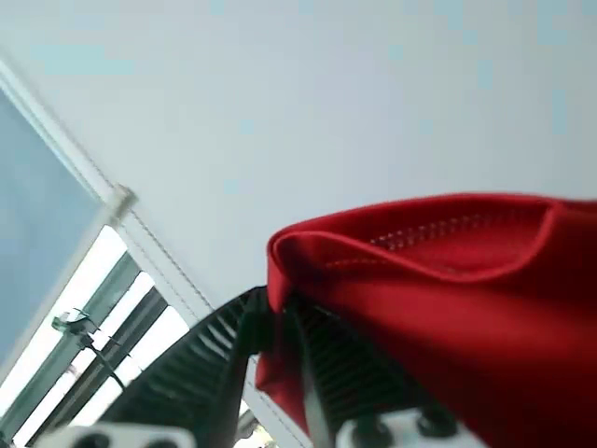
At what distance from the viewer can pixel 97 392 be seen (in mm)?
1246

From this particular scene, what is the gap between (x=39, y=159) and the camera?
1105 millimetres

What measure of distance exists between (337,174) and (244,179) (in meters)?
0.147

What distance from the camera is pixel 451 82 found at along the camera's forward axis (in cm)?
48.4

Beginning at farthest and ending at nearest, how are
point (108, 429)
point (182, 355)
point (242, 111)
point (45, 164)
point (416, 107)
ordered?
point (45, 164)
point (242, 111)
point (416, 107)
point (182, 355)
point (108, 429)

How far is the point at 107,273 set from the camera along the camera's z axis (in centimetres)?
108.9

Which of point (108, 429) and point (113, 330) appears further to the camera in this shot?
point (113, 330)

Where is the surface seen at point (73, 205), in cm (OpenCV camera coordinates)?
(-57.2, -5.0, 108.2)

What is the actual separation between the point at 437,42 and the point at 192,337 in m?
0.492

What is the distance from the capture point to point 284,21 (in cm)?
57.7

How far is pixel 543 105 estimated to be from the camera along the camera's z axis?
444 mm

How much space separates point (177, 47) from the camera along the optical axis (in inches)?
25.62

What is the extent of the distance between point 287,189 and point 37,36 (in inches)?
22.86

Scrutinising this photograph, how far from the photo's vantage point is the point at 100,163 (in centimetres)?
73.7

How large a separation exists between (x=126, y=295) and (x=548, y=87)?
1048 millimetres

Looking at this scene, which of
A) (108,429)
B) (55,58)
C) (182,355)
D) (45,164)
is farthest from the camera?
(45,164)

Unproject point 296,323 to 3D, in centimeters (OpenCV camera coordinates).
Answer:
(0.0, 2.7, 11.5)

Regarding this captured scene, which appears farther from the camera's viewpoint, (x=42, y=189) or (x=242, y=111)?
(x=42, y=189)

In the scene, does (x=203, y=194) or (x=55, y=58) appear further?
(x=55, y=58)

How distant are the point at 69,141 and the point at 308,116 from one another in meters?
0.465

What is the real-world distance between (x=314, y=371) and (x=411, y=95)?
0.472 m

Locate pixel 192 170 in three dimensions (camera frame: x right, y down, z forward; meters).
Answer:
(-0.162, -0.085, 0.654)

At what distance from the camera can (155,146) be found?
0.681 meters
